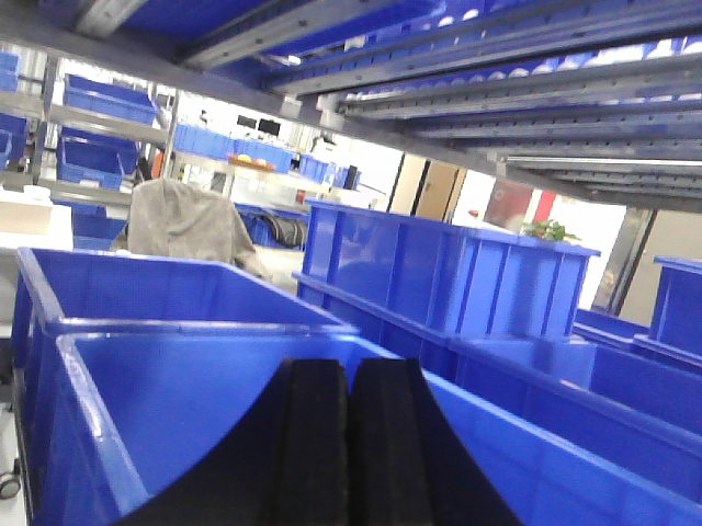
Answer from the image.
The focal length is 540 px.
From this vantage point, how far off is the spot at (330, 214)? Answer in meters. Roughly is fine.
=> 1.02
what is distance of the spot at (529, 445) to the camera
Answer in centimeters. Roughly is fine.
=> 39
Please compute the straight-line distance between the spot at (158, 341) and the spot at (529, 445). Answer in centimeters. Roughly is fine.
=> 32
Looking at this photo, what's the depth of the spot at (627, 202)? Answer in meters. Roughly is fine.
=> 1.40
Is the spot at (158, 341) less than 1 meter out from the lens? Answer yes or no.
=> yes
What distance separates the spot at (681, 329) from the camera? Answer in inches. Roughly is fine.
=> 37
